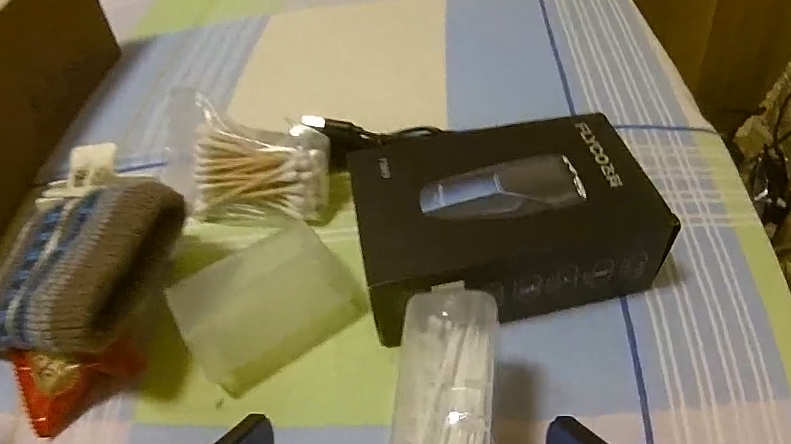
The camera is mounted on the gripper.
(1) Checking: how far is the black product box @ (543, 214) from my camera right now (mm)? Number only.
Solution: 221
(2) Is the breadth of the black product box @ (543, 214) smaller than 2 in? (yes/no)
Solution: No
